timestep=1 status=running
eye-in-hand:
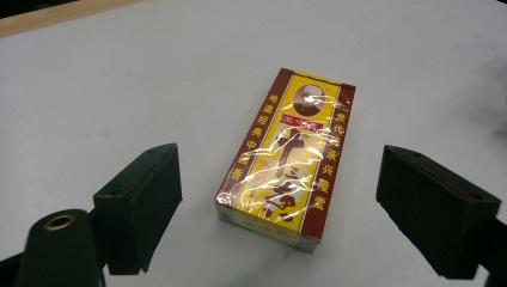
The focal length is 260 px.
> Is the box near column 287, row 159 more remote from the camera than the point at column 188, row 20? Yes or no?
No.
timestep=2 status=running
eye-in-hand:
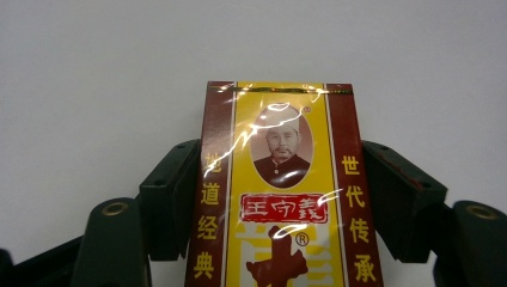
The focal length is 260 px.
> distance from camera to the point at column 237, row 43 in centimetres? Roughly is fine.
15 centimeters.
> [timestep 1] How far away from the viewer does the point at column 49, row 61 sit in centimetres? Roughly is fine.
24 centimeters.
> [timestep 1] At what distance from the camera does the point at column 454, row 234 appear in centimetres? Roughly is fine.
7 centimeters.
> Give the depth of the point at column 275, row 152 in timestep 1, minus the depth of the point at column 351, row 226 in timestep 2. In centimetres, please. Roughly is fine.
8 centimeters.
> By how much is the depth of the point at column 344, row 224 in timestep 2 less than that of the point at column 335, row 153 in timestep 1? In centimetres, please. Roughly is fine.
8 centimeters.
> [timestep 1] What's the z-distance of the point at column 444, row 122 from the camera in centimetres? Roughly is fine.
20 centimeters.
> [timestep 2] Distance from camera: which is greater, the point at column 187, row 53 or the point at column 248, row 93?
The point at column 187, row 53.
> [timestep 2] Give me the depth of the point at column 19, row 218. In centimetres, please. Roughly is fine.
11 centimeters.
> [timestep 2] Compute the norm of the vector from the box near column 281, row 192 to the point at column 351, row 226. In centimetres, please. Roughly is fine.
2 centimeters.
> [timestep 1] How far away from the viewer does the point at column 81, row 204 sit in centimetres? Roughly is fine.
16 centimeters.
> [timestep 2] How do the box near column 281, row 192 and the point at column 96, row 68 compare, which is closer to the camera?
The box near column 281, row 192.
